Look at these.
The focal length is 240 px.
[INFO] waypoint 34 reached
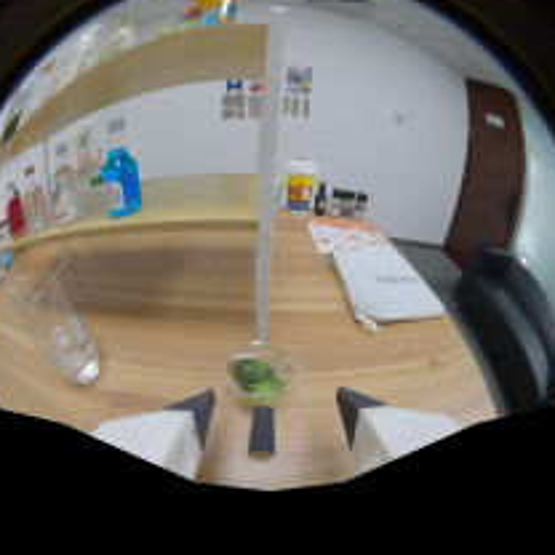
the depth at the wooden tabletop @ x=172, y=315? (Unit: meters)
Its depth is about 0.299 m.
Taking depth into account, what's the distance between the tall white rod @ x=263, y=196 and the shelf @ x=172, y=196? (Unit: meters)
About 0.132 m, straight-line.
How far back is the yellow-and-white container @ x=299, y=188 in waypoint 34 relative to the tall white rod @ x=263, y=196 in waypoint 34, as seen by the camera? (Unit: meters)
The yellow-and-white container @ x=299, y=188 in waypoint 34 is farther by 0.420 m.
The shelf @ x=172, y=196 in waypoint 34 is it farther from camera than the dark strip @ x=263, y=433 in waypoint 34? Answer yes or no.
yes
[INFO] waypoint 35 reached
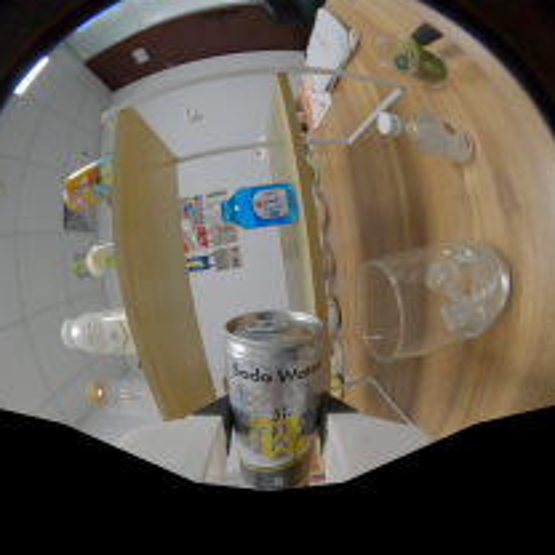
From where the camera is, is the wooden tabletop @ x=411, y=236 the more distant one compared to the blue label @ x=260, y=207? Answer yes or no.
yes
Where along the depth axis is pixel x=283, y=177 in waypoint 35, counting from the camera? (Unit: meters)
I'd estimate 0.244 m.
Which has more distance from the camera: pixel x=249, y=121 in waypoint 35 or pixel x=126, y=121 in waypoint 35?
Pixel x=249, y=121 in waypoint 35, by depth.
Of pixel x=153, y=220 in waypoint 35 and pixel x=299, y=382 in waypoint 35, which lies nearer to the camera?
Pixel x=299, y=382 in waypoint 35, by the look of it.
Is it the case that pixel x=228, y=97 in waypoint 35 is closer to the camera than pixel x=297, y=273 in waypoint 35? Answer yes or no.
no
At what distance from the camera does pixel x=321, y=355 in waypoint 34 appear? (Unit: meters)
0.267 m from the camera.
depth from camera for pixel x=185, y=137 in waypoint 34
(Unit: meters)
The camera is 1.582 m from pixel x=185, y=137 in waypoint 34.
